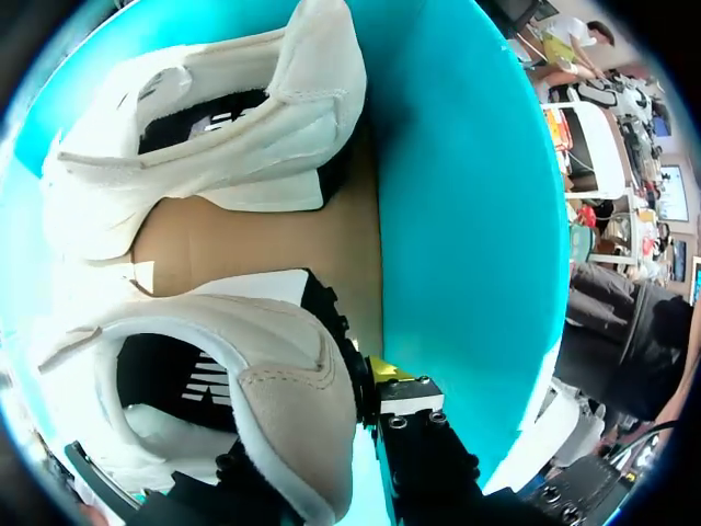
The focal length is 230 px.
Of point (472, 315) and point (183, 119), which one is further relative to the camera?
point (183, 119)

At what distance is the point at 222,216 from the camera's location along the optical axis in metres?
0.147

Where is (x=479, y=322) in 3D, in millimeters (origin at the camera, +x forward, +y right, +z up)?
(73, 48, -20)

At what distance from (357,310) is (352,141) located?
0.424 ft

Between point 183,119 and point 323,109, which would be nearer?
point 323,109

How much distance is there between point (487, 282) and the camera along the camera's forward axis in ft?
0.225

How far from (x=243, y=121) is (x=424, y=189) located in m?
0.085

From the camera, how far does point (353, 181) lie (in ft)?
0.536

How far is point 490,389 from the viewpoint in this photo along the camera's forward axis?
6.4 centimetres

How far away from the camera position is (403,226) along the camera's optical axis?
132mm

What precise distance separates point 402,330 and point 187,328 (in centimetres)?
12.2

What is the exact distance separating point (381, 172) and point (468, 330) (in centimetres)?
12.2

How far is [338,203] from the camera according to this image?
162mm

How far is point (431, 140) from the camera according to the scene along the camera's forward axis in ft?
0.294

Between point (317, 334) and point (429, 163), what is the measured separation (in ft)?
0.289

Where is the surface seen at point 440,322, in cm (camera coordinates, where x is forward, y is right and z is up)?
(10.0, 4.3, -2.5)

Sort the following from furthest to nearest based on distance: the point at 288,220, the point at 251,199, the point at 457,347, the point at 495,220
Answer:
the point at 288,220
the point at 251,199
the point at 457,347
the point at 495,220

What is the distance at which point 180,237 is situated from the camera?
141mm

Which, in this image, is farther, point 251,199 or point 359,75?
point 251,199

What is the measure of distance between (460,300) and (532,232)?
1.72 inches

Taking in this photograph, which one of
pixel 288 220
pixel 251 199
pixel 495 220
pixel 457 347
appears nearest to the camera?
pixel 495 220

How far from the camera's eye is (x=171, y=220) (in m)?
0.139

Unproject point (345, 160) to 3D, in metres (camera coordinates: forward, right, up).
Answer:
(0.160, -0.002, 0.081)
